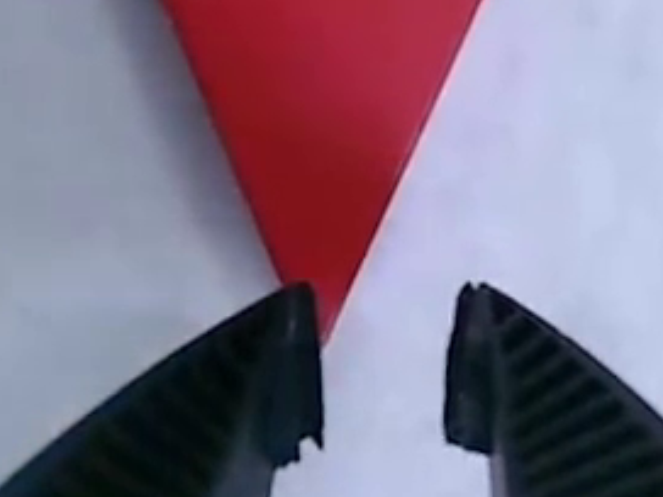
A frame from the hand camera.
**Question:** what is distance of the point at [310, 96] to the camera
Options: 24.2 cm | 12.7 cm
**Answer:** 12.7 cm

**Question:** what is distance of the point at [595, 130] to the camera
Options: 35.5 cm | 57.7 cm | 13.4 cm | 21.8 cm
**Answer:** 13.4 cm

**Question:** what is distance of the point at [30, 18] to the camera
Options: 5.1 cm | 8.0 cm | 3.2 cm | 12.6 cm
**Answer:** 12.6 cm

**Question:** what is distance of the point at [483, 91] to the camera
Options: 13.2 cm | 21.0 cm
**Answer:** 13.2 cm

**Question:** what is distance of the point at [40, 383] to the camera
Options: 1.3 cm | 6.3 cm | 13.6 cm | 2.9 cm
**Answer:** 13.6 cm

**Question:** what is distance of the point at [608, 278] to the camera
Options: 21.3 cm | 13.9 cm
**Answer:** 13.9 cm

